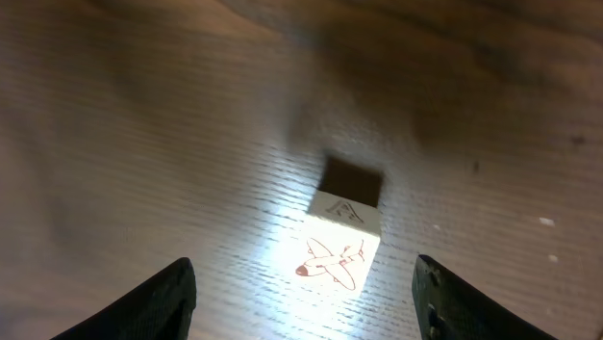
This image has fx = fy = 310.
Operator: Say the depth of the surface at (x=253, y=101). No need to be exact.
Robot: 14 centimeters
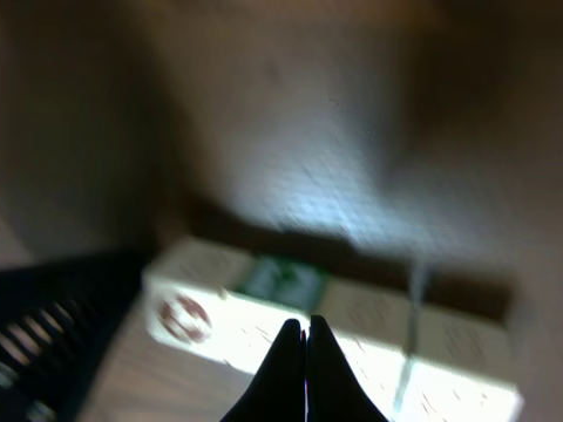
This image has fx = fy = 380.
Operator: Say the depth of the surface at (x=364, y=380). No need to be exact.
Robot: 12 centimeters
